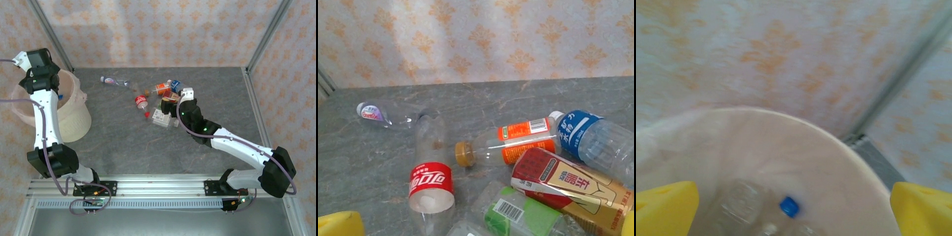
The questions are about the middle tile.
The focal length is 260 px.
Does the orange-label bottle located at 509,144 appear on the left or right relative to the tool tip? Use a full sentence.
Aligning the TCP with the orange-label bottle located at 509,144 requires a shift to the right.
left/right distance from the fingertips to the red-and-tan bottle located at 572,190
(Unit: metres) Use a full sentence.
The off-center distance of the red-and-tan bottle located at 572,190 from the gripper centerline is 0.089 metres right.
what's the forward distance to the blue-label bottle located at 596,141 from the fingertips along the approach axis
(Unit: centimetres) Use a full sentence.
Moving straight along its axis, the tool tip reaches the level of the blue-label bottle located at 596,141 after 22.3 centimetres.
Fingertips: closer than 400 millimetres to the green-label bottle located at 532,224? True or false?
true
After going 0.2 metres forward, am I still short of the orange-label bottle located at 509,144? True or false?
true
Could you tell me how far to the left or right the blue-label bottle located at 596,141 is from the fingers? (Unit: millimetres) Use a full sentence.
Compared with the fingertips, the blue-label bottle located at 596,141 sits off to the side by 134 millimetres right.
